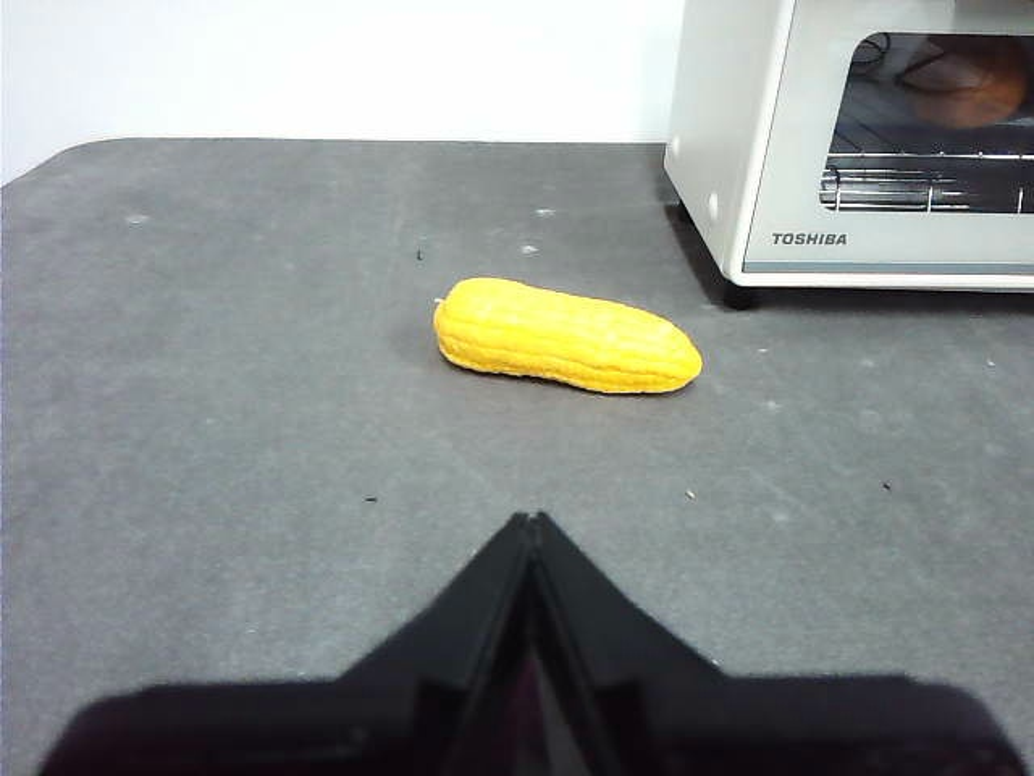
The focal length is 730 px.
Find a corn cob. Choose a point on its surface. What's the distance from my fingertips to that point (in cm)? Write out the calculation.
Where the fingertips would meet: at (534, 565), depth ≈ 12.3 cm
Corn cob: at (566, 335), depth ≈ 35.2 cm
Forward = object depth - fingertip depth = 35.2 - 12.3 = 22.9 cm
Right of the fingertips ≈ 1.7 cm
Down from the fingertips ≈ -5.6 cm
Distance = √(forward² + right² + down²) = √(22.9² + 1.7² + (-5.6)²) = 23.6 cm
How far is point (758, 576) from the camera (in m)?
0.27
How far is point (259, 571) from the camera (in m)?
0.27
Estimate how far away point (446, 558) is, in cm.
27.4
